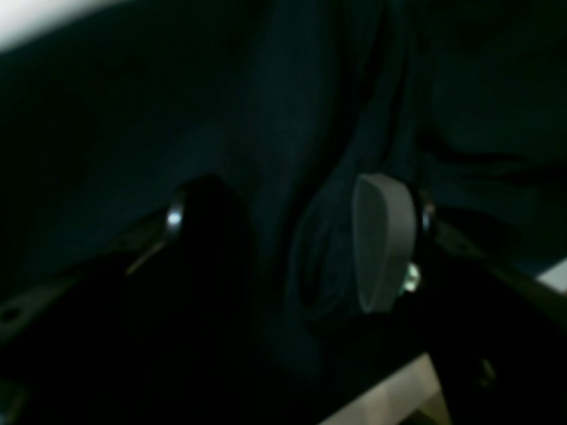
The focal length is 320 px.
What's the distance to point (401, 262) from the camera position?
8.3 cm
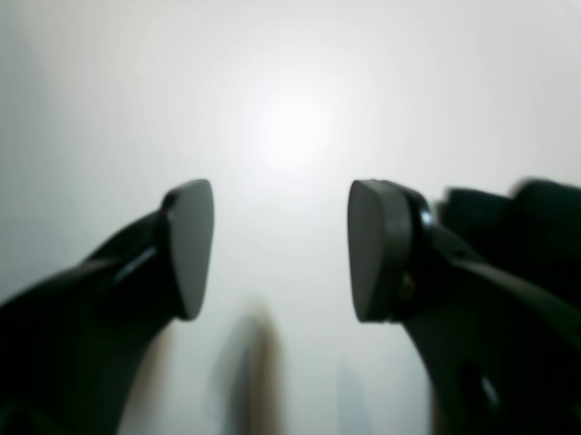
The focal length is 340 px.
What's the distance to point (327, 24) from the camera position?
23.5 cm
